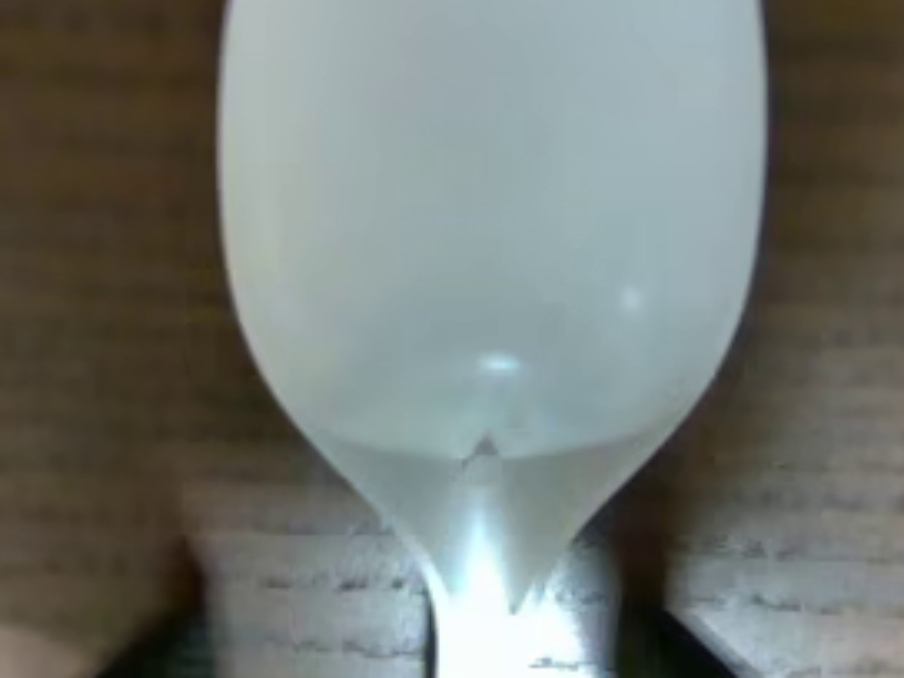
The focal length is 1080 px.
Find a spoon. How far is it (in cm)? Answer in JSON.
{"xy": [496, 64], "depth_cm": 6.8}
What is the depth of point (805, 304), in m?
0.083
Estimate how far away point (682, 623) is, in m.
0.092
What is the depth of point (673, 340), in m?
0.076
